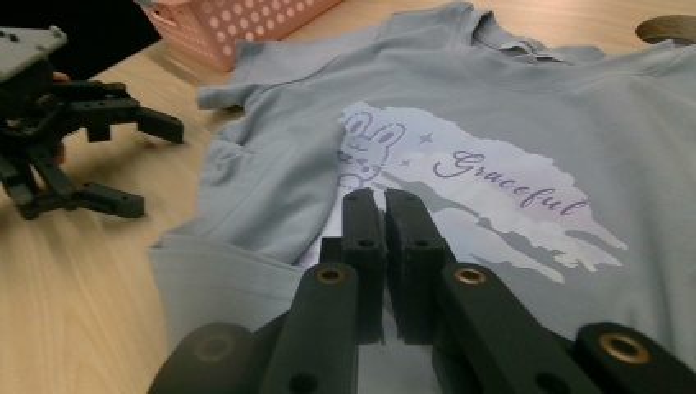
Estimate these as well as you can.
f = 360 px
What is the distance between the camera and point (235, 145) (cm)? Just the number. 27.3
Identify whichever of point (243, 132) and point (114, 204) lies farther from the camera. point (243, 132)
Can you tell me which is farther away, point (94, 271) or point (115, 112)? point (115, 112)
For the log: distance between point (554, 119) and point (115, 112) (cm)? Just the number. 33.1
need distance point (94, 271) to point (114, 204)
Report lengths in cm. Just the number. 4.8
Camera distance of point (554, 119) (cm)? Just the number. 22.9
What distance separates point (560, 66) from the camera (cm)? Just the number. 24.6
